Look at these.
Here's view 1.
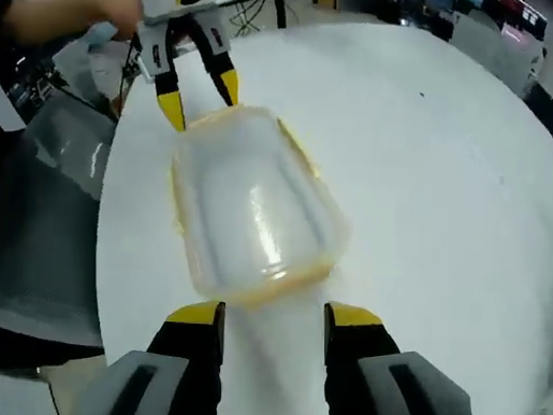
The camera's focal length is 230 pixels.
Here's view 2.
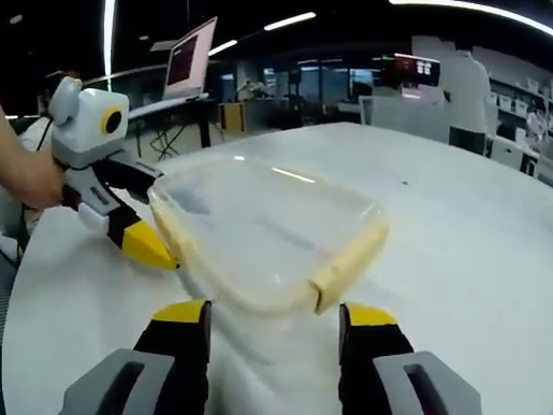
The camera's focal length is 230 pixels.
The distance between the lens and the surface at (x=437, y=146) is twenty-five inches.
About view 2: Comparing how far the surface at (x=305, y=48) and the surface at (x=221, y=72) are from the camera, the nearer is the surface at (x=305, y=48).
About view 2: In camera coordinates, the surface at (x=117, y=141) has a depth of seven inches.
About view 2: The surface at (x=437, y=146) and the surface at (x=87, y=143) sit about thirty-five inches from each other.
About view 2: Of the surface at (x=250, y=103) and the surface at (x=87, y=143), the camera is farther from the surface at (x=250, y=103).
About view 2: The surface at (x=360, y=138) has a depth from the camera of twenty-six inches.
